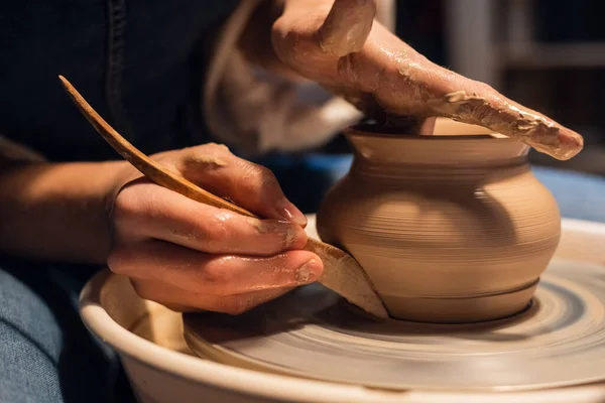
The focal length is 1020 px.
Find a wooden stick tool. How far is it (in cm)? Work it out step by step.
Pixel: (329, 254)
Opposite edges: (59, 76), (386, 311)
Size in the image = sqrt((386 - 59)^2 + (311 - 76)^2) = 403 px
Physical size: about 18.7 cm
Depth = focal length * physical size / size in the image = 1020 * 18.7 / 403 = 47.3 cm
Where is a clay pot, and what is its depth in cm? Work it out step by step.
Pixel: (443, 223)
Opposite edges: (336, 184), (550, 259)
Size in the image = sqrt((550 - 336)^2 + (259 - 184)^2) = 227 px
Physical size: about 10.5 cm
Depth = focal length * physical size / size in the image = 1020 * 10.5 / 227 = 47.2 cm
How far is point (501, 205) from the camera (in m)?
0.472
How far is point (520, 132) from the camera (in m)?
0.453
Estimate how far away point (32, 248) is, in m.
0.562
